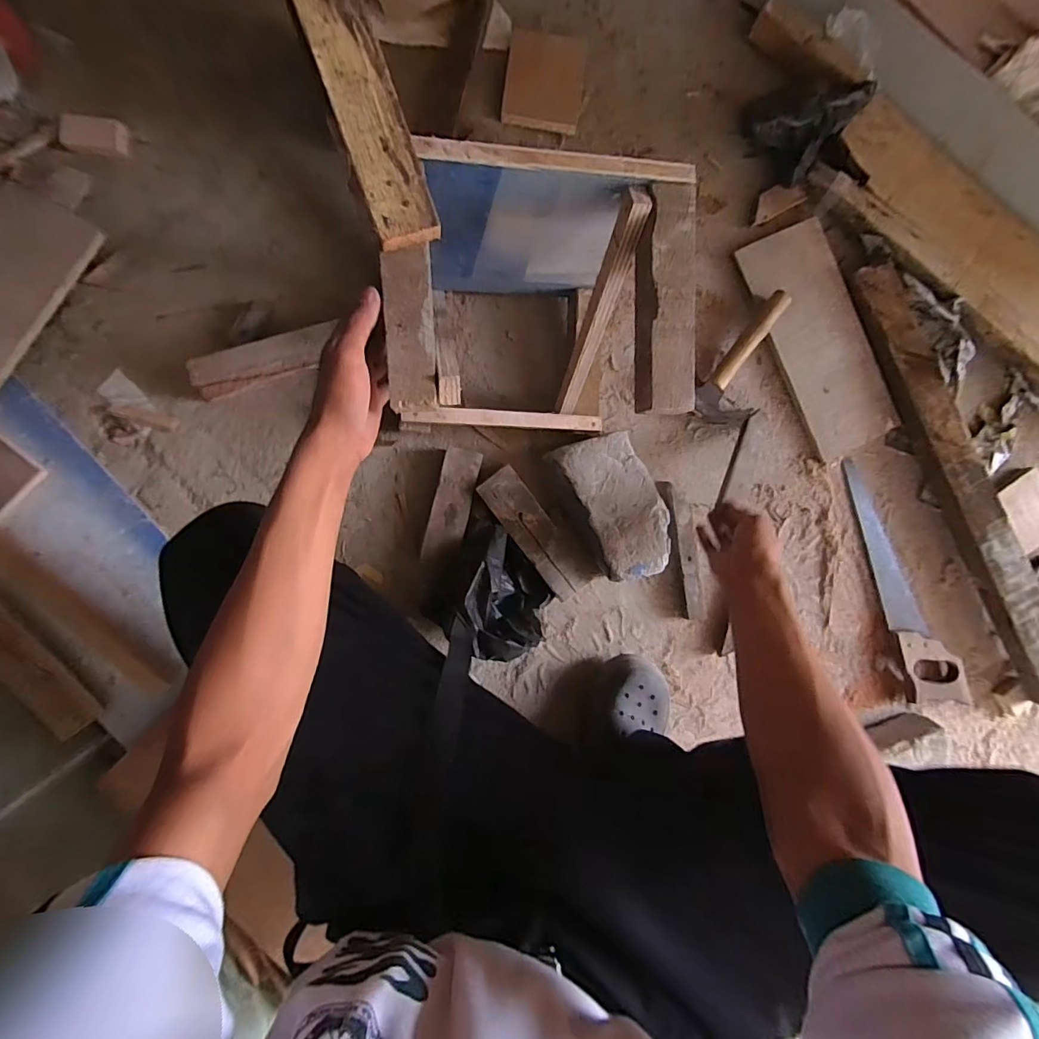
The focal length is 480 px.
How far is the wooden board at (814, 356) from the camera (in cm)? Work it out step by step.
Opposite edges: (774, 233), (861, 450)
True size ≈ 36.3 cm
Size in the image = √((861 − 774)² + (450 − 233)²) = 234 px
Distance from the camera = focal length × true size / size in the image = 480 × 36.3 / 234 = 74.5 cm
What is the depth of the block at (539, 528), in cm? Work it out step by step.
Opposite edges: (492, 474), (580, 589)
True size ≈ 20.7 cm
Size in the image = √((580 − 492)² + (589 − 474)²) = 145 px
Distance from the camera = focal length × true size / size in the image = 480 × 20.7 / 145 = 68.5 cm
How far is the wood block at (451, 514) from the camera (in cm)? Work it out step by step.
Opposite edges: (459, 447), (429, 566)
True size ≈ 17.6 cm
Size in the image = √((459 − 429)² + (566 − 447)²) = 123 px
Distance from the camera = focal length × true size / size in the image = 480 × 17.6 / 123 = 68.7 cm
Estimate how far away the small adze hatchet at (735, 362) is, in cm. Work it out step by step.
Opposite edges: (790, 295), (697, 416)
True size ≈ 22.9 cm
Size in the image = √((790 − 697)² + (416 − 295)²) = 153 px
Distance from the camera = focal length × true size / size in the image = 480 × 22.9 / 153 = 71.8 cm
